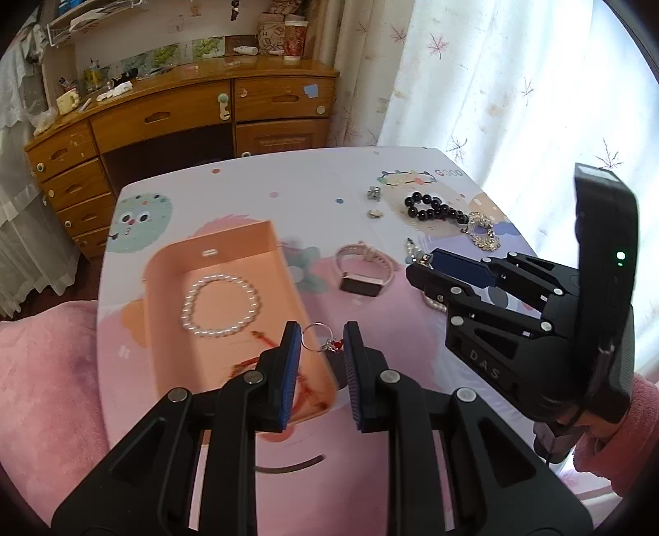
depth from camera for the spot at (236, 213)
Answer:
Approximately 0.31 meters
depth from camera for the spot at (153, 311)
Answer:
Approximately 0.18 meters
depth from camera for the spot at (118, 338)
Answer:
Approximately 0.19 meters
